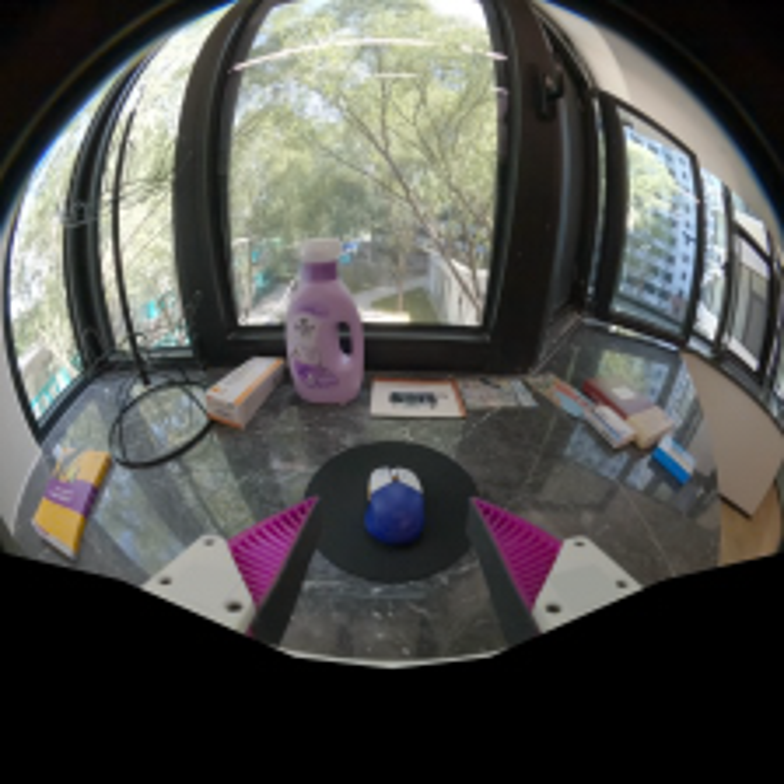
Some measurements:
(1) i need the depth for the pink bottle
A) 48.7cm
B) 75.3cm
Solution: A) 48.7cm
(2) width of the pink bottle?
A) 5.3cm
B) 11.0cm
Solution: B) 11.0cm
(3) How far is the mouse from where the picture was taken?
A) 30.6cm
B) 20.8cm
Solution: A) 30.6cm
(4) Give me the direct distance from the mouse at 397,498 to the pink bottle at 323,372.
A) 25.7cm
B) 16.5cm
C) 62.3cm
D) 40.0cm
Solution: A) 25.7cm
